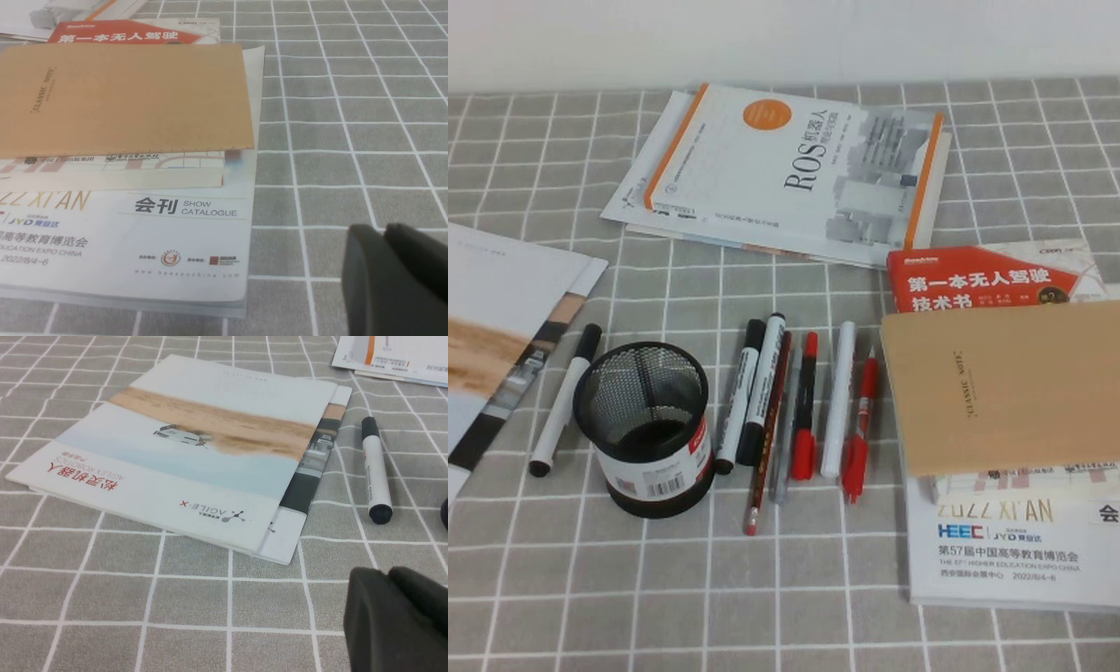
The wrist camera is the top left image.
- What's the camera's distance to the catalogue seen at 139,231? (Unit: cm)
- Roughly 27.1 cm.
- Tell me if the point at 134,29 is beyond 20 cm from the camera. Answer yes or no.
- Yes.
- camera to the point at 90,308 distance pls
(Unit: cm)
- Roughly 24.2 cm.
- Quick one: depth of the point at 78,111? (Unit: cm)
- Roughly 32.4 cm.
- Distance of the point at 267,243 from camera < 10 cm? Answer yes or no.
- No.
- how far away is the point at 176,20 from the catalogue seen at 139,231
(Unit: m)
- Roughly 0.275 m.
